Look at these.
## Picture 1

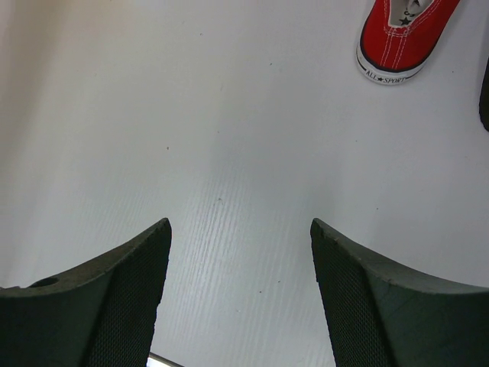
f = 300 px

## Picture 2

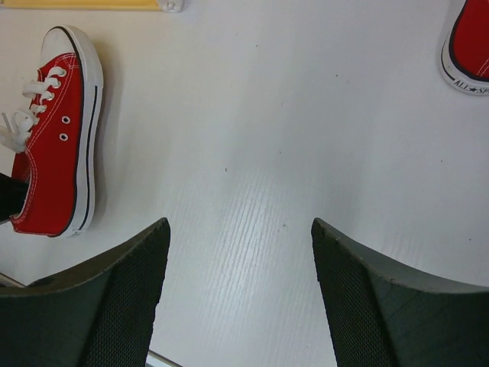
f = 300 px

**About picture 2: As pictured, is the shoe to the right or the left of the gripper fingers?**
left

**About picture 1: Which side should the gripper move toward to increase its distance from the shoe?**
left

